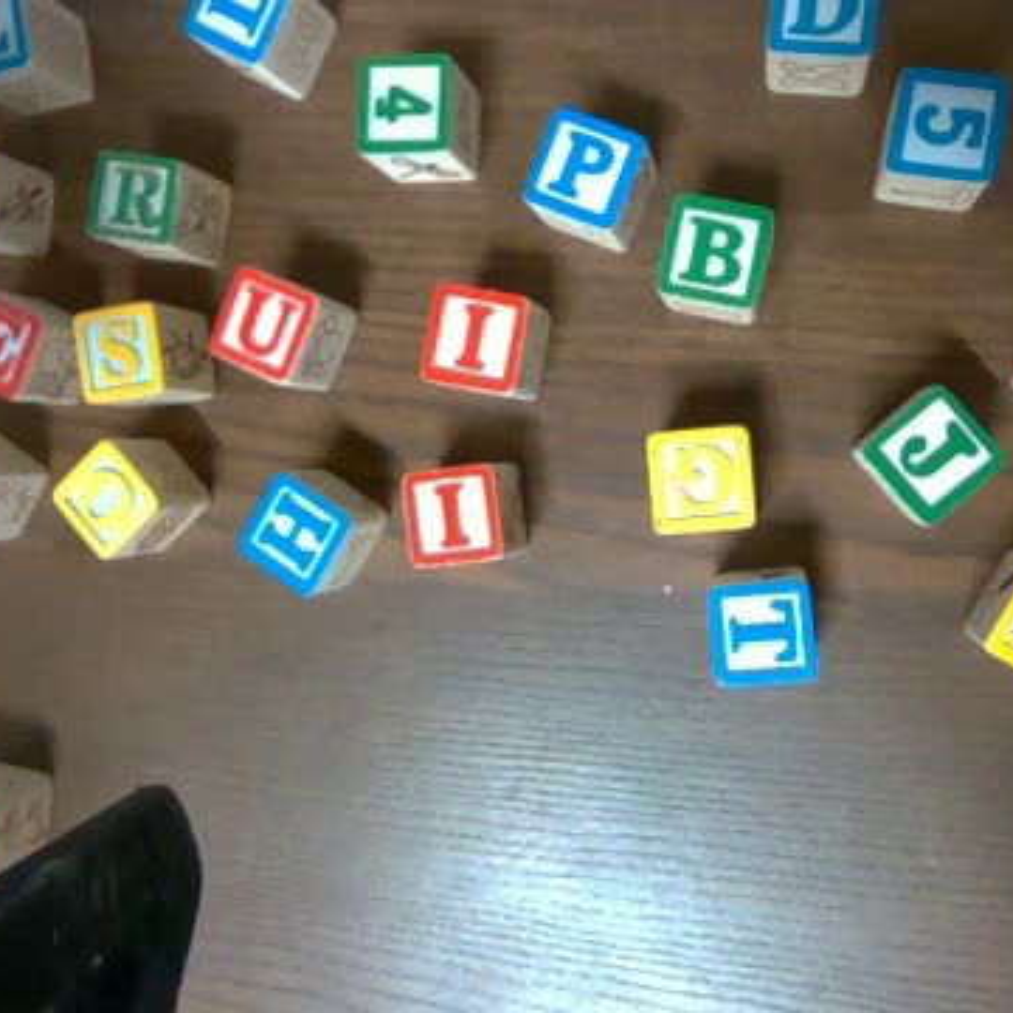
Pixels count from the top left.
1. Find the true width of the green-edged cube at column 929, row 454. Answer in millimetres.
31mm
